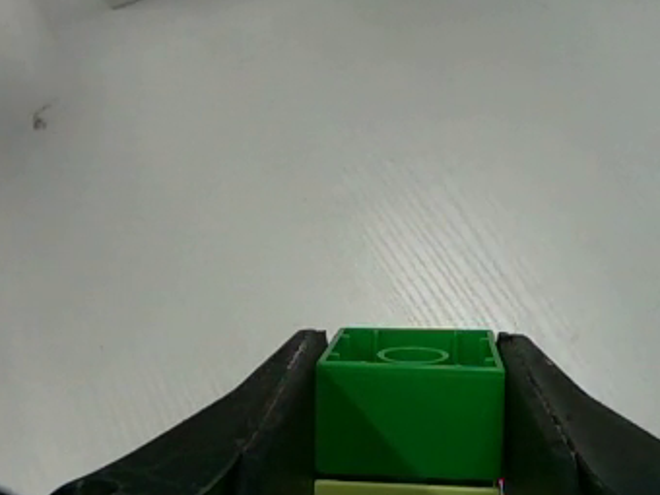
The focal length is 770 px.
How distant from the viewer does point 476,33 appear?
436 mm

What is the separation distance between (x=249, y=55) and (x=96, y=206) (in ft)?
0.403

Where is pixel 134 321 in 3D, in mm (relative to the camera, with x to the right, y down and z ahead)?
(-88, 34, 362)

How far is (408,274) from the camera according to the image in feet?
1.181

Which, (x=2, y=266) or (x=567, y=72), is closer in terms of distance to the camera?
(x=2, y=266)

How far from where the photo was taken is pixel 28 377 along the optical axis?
1.158 ft

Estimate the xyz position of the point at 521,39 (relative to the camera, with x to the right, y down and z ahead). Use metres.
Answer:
(0.110, -0.120, 0.431)

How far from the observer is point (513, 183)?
38.0 cm

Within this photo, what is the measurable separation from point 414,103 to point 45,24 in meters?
0.229

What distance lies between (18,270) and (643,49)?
352 mm

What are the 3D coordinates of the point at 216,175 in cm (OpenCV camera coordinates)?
(-5.7, -3.7, 40.1)

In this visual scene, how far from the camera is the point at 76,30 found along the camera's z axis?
46.5 cm

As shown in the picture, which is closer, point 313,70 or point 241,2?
point 313,70

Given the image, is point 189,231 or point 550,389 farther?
point 189,231

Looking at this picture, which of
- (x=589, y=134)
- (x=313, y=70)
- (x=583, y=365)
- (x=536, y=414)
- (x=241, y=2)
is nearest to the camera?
(x=536, y=414)

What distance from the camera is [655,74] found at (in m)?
0.408

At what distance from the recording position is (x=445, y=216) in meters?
0.375

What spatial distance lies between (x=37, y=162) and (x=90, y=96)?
4.9 cm

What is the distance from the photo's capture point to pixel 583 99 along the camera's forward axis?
404 millimetres

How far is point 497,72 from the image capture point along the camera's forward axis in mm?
419

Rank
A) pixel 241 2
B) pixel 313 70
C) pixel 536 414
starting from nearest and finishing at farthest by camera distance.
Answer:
pixel 536 414, pixel 313 70, pixel 241 2

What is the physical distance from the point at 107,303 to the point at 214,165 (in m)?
0.089

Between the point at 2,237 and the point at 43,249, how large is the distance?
0.076 feet
